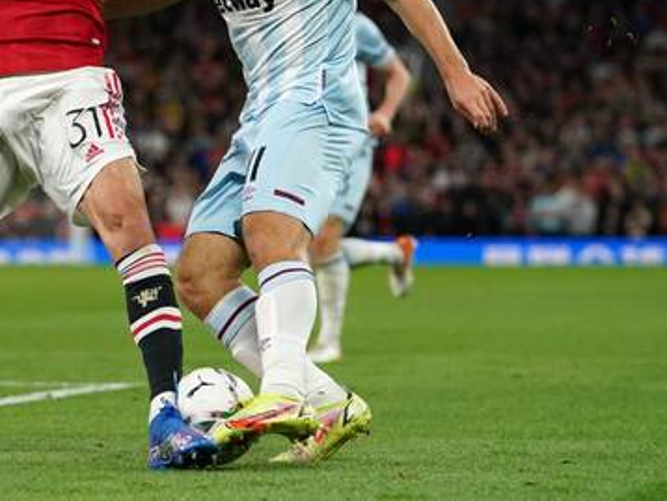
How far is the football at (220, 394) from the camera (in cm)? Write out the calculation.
Edges: (183, 417), (241, 377)
Real size ≈ 22.5 cm
Size in pixels = √((241 - 183)² + (417 - 377)²) = 70 px
Focal length ≈ 4340 px
Distance = focal length × real size / size in pixels = 4340 × 22.5 / 70 = 1395.0 cm
